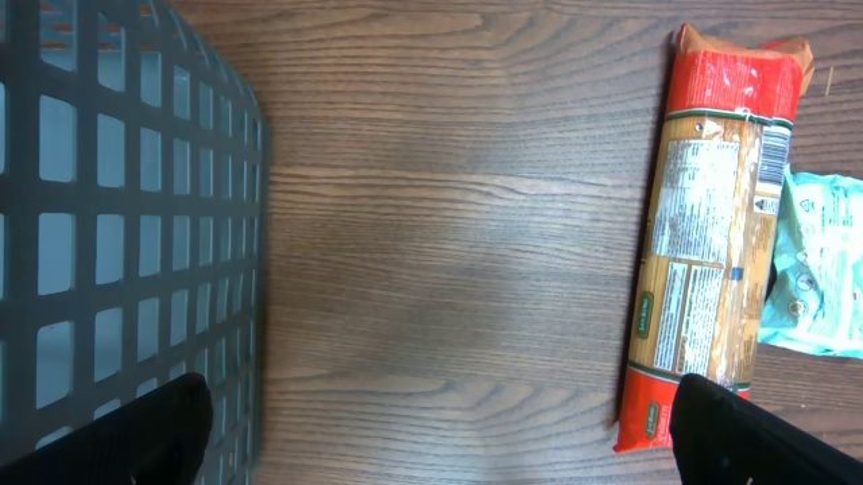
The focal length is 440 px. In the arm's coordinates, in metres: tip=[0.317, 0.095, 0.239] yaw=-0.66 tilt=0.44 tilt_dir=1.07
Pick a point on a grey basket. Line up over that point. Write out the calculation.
Grey basket: at (136, 140)
Where the gripper would land: (456, 281)
Offset right in the picture ≈ -0.139 m
Offset up in the picture ≈ 0.076 m
Picture right, in the arm's axes = (cos(yaw), sin(yaw)) = (cos(-0.66), sin(-0.66)) = (0.790, -0.613)
Picture up, in the arm's axes = (-sin(yaw), cos(yaw)) = (0.613, 0.790)
Move = offset right × picture right + offset up × picture up = -0.139 × (0.790, -0.613) + 0.076 × (0.613, 0.790) = (-0.063, 0.145) m
New position = tip + move = (0.317, 0.095) + (-0.063, 0.145) = (0.254, 0.240) m
Length of the move = √((-0.063)² + 0.145²) = 0.158 m
Already lined up (within 0.02 m)? 0.158 ≥ 0.02, so no
